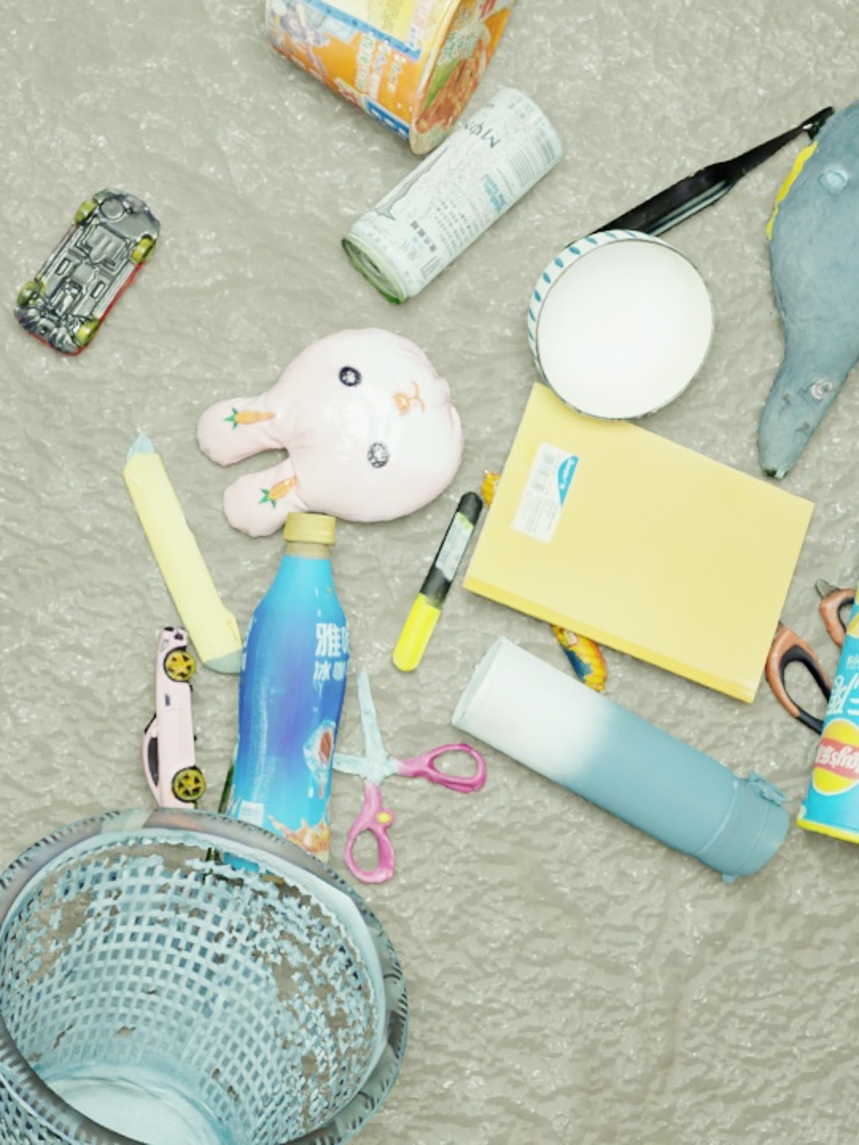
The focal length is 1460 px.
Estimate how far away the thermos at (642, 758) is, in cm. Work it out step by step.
Edge pixels: (472, 676), (780, 847)
True size across the line of sight ~ 22.2 cm
Size in the image = sqrt((780 - 472)**2 + (847 - 676)**2) = 352 px
Depth = focal length * true size / size in the image = 1460 * 22.2 / 352 = 92.1 cm
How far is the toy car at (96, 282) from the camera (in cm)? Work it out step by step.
Edge pixels: (141, 200), (37, 339)
True size across the line of sight ~ 10.7 cm
Size in the image = sqrt((141 - 37)**2 + (339 - 200)**2) = 174 px
Depth = focal length * true size / size in the image = 1460 * 10.7 / 174 = 89.8 cm
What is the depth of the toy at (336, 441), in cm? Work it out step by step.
Edge pixels: (196, 433), (462, 433)
True size across the line of sight ~ 16.5 cm
Size in the image = 462 - 196 = 266 px
Depth = focal length * true size / size in the image = 1460 * 16.5 / 266 = 90.6 cm
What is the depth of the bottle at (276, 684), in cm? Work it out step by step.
Edge pixels: (309, 513), (274, 833)
True size across the line of sight ~ 19.4 cm
Size in the image = sqrt((309 - 274)**2 + (833 - 513)**2) = 322 px
Depth = focal length * true size / size in the image = 1460 * 19.4 / 322 = 88.0 cm
